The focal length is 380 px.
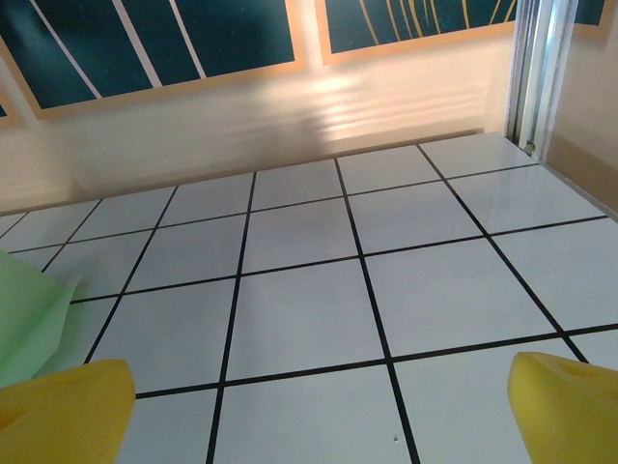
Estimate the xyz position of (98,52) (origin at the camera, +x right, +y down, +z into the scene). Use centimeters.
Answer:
(-23.3, -20.4, 42.0)

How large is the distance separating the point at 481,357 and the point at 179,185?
419mm

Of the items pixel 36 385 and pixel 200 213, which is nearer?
pixel 36 385

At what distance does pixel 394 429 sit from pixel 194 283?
191 mm

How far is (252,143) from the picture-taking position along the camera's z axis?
1.586 feet

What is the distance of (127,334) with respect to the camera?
0.273m

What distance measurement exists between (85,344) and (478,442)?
10.19 inches

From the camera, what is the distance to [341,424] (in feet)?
0.638

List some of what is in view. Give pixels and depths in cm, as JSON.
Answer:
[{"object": "green paper", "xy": [30, 319], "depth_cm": 29.0}]

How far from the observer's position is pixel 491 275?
0.264m

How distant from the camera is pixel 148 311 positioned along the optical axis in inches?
11.42

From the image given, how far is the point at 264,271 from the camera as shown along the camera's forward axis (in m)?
0.309

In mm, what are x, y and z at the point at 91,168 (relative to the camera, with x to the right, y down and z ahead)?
(-281, -87, 489)

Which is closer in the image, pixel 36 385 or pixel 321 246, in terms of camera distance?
pixel 36 385

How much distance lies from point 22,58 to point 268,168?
298mm

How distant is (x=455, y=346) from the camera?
22.2 cm

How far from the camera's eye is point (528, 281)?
25.3 cm

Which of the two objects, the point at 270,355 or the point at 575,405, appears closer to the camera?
the point at 575,405
